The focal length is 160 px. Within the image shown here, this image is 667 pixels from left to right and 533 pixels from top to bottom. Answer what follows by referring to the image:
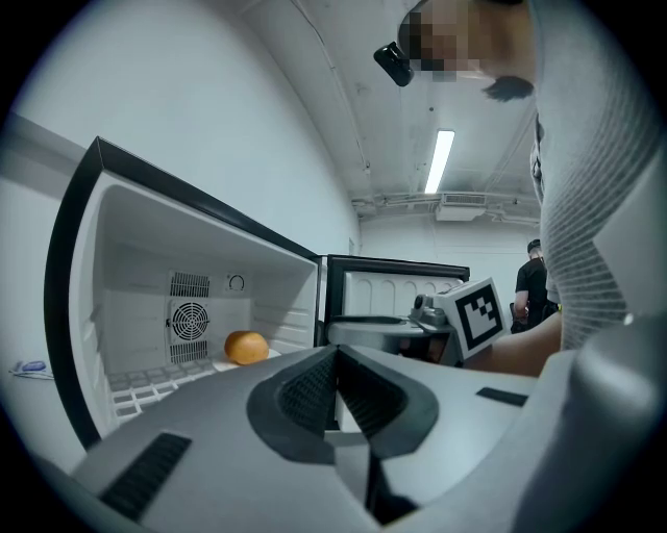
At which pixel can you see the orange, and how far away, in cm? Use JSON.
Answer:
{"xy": [245, 347], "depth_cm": 25.9}

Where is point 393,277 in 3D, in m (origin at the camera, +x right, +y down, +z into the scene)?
(0.145, 0.030, 0.369)

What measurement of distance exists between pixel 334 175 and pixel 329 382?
8.565 feet

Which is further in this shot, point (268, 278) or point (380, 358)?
point (268, 278)

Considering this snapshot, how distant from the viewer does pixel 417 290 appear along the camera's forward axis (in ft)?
1.21

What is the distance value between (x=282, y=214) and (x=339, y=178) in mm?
1743

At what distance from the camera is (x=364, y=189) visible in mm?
2792

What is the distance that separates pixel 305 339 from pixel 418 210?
12.480ft

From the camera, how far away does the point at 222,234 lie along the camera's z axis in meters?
0.17

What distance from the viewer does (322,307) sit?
1.208 feet

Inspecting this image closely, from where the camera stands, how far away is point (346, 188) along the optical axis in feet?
9.13

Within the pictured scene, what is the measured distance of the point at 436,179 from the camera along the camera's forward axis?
1.89 metres

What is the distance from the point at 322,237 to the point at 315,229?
21.1 centimetres

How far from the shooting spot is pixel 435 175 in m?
1.82

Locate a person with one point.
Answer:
(535, 287)

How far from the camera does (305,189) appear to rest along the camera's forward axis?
58.66 inches

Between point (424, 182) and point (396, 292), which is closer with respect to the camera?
point (396, 292)

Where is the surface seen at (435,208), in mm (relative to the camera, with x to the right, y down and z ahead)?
(2218, -1241, 2991)

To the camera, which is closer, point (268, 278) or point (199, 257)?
point (199, 257)
